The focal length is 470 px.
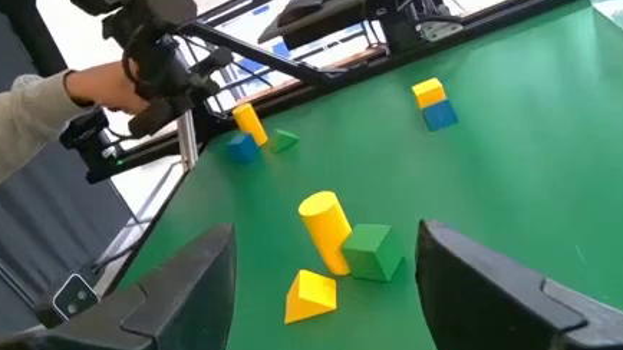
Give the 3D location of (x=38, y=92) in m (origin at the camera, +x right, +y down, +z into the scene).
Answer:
(-0.291, -0.088, 0.476)

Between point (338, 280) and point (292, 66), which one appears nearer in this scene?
point (338, 280)

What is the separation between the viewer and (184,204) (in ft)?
2.00

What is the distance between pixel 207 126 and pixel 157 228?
0.846 feet

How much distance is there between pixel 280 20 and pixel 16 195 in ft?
5.05

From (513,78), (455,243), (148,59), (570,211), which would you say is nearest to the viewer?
(455,243)

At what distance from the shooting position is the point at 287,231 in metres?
0.45

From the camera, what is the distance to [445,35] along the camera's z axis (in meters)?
0.70

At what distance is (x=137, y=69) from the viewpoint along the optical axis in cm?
48.1

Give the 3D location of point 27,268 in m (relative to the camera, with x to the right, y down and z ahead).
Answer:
(-1.216, 0.403, 1.936)

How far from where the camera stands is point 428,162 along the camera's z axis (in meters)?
0.46

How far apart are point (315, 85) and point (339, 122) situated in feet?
0.46

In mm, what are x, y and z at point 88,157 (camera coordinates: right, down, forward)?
(-415, -33, 841)

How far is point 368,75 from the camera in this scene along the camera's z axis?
28.89 inches

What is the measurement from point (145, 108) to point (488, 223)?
362mm

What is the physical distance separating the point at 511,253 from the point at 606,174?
99 mm

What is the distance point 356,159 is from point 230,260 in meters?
0.43

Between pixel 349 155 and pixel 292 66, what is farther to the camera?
pixel 292 66

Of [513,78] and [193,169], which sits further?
[193,169]

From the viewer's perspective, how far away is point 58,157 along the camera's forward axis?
7.091 ft

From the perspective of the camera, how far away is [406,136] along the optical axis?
520 mm

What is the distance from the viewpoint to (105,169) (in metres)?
0.86

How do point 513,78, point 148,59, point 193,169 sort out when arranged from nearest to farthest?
1. point 148,59
2. point 513,78
3. point 193,169
